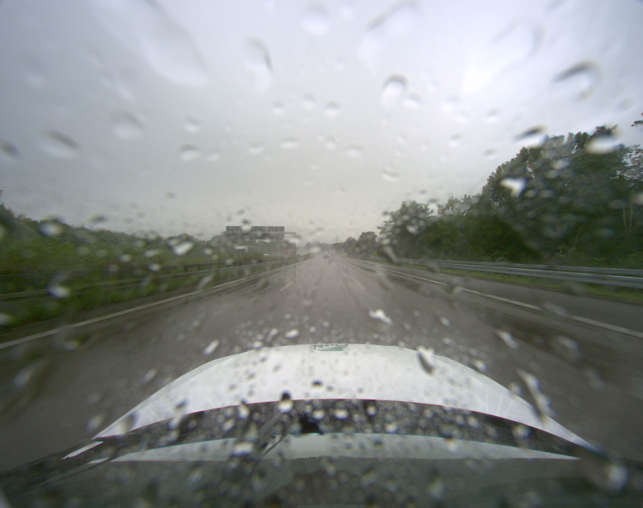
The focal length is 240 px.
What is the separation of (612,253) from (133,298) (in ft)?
104

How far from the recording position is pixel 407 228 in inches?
2340

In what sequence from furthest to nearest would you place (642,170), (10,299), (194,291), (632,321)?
(642,170), (194,291), (10,299), (632,321)

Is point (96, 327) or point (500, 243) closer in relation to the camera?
point (96, 327)

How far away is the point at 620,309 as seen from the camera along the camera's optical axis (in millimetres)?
6080

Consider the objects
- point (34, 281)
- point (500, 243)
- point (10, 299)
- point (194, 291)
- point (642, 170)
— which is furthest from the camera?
point (500, 243)

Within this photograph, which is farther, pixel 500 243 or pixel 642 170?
pixel 500 243

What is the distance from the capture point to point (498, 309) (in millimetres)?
6306

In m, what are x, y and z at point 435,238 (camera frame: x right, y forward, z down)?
(19.70, 43.18, -2.59)

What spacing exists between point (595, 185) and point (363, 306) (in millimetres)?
23903

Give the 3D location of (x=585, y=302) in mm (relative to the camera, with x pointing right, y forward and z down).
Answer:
(7496, 6956, 1436)

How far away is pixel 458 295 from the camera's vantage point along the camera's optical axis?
8.48 meters

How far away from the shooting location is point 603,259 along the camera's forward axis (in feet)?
55.3

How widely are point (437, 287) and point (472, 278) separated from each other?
15.5 ft

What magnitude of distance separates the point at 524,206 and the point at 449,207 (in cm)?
3953

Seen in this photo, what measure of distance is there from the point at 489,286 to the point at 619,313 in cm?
489

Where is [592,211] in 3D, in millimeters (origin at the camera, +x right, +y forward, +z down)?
(20818, 18825, -3167)

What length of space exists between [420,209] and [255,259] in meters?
46.6

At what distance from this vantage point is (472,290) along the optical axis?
969 cm

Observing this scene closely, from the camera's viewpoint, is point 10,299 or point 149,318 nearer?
point 10,299

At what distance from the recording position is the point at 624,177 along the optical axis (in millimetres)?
21854

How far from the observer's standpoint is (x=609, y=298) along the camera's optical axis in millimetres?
7350

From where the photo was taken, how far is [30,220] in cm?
4866
